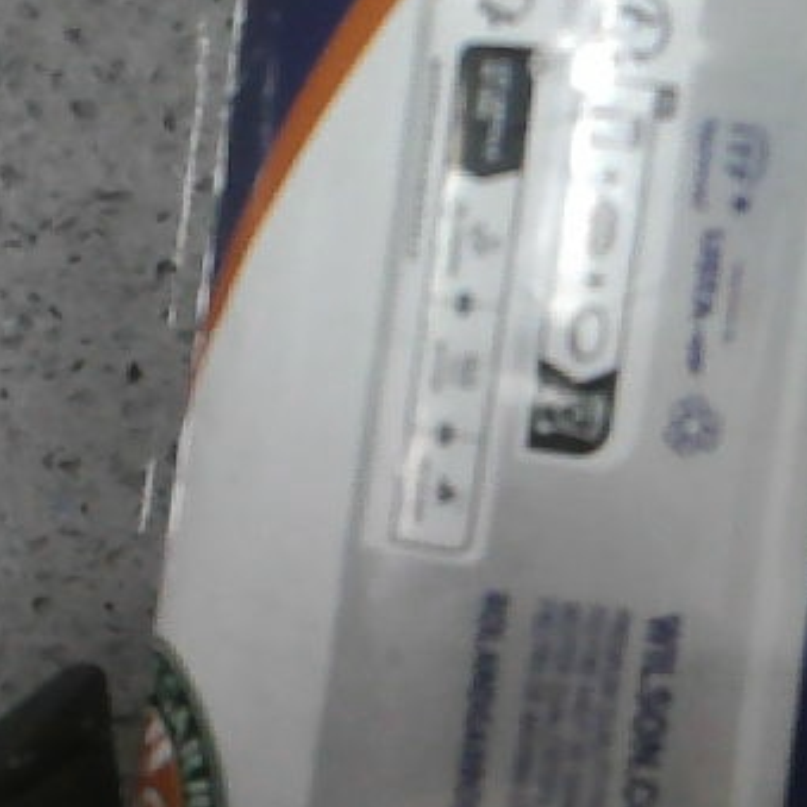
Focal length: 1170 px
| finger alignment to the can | right by 0.003 m, up by 0.043 m |
